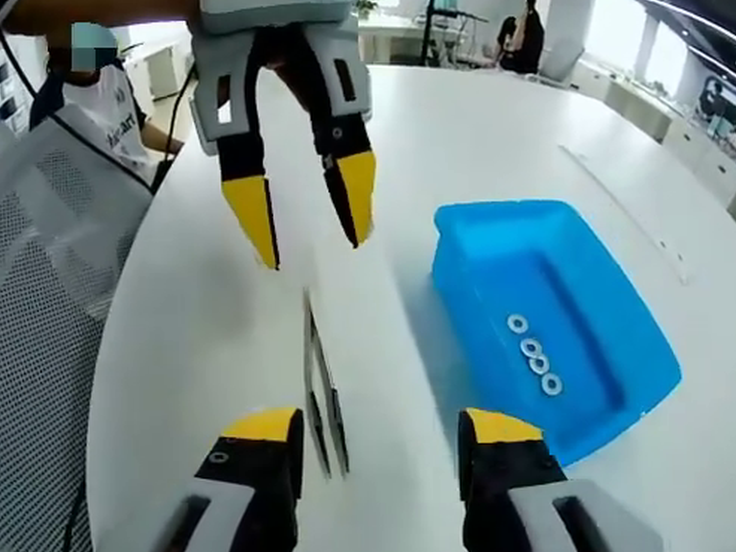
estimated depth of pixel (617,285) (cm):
16.7
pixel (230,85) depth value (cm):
12.1
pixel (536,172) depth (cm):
34.0
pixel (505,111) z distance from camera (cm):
48.7
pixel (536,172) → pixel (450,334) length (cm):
27.2
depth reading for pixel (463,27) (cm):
154.7
